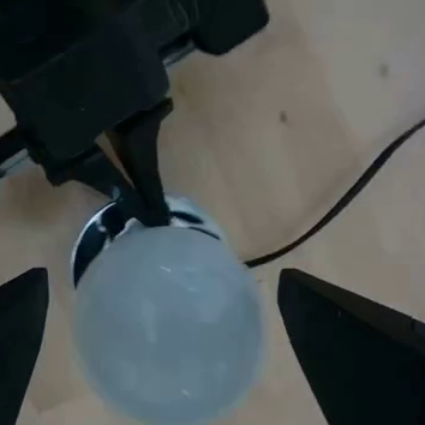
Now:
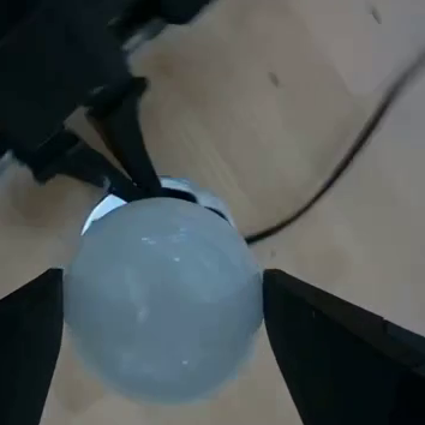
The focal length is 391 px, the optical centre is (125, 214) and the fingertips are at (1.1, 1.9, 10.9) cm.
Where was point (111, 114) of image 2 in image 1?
[130, 131]
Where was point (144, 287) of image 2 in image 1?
[157, 308]
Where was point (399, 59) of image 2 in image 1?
[404, 113]
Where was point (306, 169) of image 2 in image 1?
[301, 206]
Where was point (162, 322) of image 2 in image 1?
[170, 344]
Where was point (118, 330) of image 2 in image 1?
[123, 348]
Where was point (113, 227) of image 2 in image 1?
[129, 253]
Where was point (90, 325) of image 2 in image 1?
[93, 341]
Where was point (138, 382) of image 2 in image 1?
[139, 396]
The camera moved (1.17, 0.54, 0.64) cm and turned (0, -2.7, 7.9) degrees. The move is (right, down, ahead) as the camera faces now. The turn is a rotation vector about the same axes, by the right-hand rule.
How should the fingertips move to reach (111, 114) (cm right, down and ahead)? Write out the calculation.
In image 1: (130, 131)
Lens distortion: small
Without the rotation = (130, 131) rotated by (0, 2.7, -7.9) degrees = (137, 130)
Disparity in x = 137 - 111 = 26 px
Pixels from centre = 137 - 125 = 12 px
Depth = (focal length * move right - pixels from centre * move ahead) / disparity = (391 * 1.17 - 12 * 0.64) / 26 = (457.47 - 7.68) / 26 = 449.79 / 26 = 17.3 cm
Right of the camera = (x - centre x) * depth / focal length = (111 - 125) * 17.3 / 391 = -0.6 cm
Down from the camera = (y - centre y) * depth / focal length = (114 - 214) * 17.3 / 391 = -4.4 cm
From the fingertips = (right, down, depth) - fingertips = (-0.6, -4.4, 17.3) - (1.1, 1.9, 10.9) = (-1.7, -6.3, 6.4) cm
Between the fingers? no
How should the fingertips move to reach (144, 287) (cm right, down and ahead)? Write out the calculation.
In image 1: (157, 308)
Lens distortion: small
Without the rotation = (157, 308) rotated by (0, 2.7, -7.9) degrees = (188, 302)
Disparity in x = 188 - 144 = 44 px
Pixels from centre = 188 - 125 = 63 px
Depth = (focal length * move right - pixels from centre * move ahead) / disparity = (391 * 1.17 - 63 * 0.64) / 44 = (457.47 - 40.32) / 44 = 417.15 / 44 = 9.5 cm
Right of the camera = (x - centre x) * depth / focal length = (144 - 125) * 9.5 / 391 = 0.5 cm
Down from the camera = (y - centre y) * depth / focal length = (287 - 214) * 9.5 / 391 = 1.8 cm
From the fingertips = (right, down, depth) - fingertips = (0.5, 1.8, 9.5) - (1.1, 1.9, 10.9) = (-0.6, -0.1, -1.4) cm
Between the fingers? yes
